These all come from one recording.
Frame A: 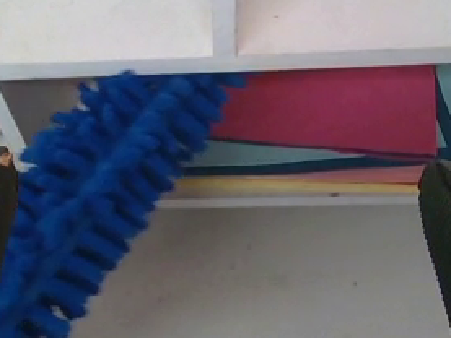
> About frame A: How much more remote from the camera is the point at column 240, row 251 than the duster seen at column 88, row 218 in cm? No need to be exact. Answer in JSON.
{"answer_cm": 23}
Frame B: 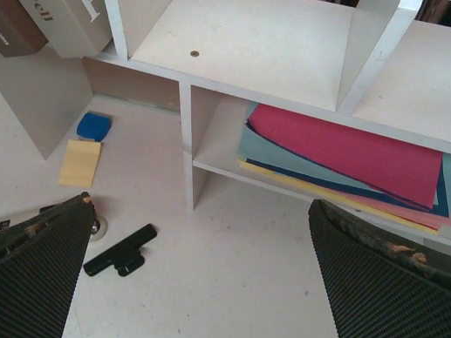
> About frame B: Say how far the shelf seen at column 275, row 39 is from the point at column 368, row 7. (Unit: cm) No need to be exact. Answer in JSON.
{"answer_cm": 8}
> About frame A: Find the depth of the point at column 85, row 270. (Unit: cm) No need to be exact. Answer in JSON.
{"answer_cm": 31}
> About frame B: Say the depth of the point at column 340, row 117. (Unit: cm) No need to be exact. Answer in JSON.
{"answer_cm": 27}
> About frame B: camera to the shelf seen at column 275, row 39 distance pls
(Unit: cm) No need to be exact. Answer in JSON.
{"answer_cm": 31}
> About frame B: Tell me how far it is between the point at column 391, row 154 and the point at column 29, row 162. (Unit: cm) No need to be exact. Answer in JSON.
{"answer_cm": 50}
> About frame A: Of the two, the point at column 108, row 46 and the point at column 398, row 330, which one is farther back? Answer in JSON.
{"answer": "point at column 398, row 330"}
